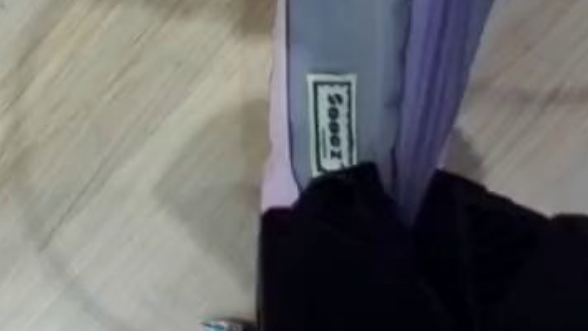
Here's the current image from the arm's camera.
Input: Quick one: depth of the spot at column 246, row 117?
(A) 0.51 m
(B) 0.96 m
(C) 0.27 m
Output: C
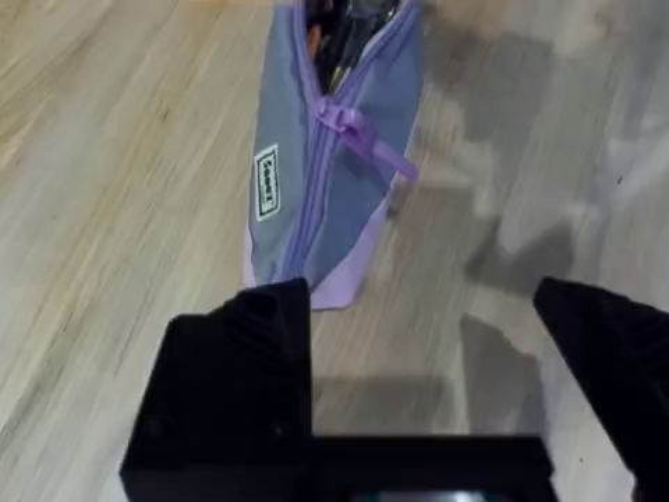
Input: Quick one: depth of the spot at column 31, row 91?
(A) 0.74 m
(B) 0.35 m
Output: B
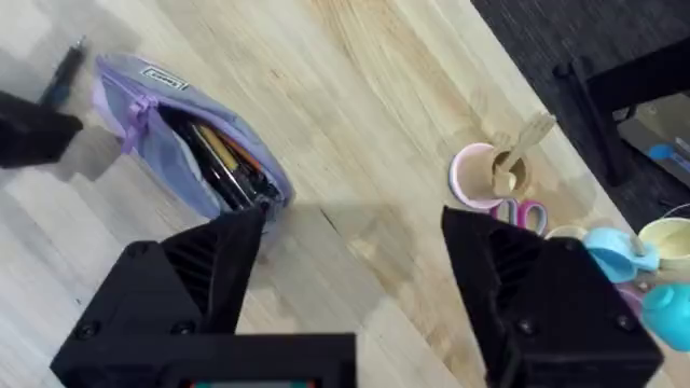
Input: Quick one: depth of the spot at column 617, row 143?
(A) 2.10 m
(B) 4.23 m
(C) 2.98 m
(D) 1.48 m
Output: D
